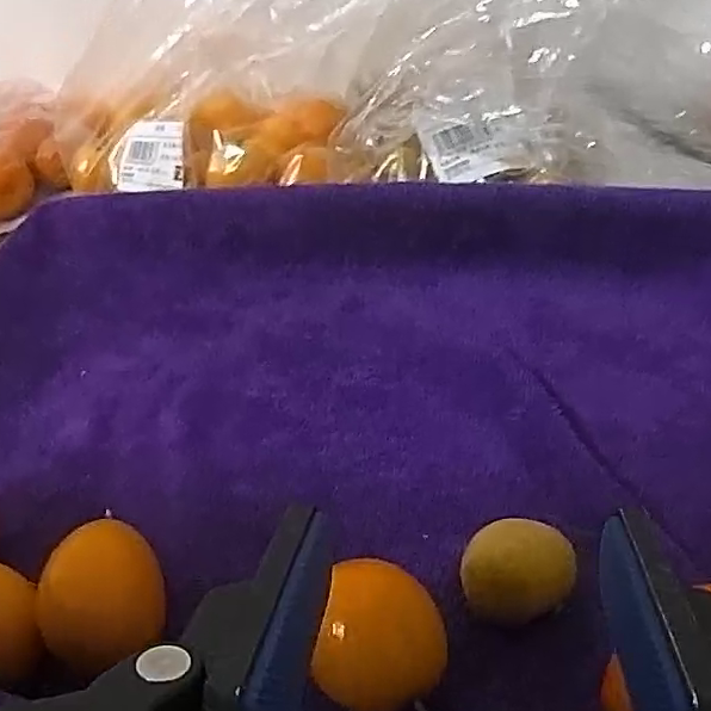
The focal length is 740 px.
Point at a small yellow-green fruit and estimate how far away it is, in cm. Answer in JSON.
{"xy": [519, 572], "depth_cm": 15.2}
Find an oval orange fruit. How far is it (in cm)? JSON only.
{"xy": [377, 654], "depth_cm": 13.2}
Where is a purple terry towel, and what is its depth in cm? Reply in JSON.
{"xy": [452, 363], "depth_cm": 23.1}
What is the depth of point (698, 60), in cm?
24.2
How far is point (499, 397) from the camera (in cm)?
21.8
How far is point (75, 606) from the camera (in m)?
0.139
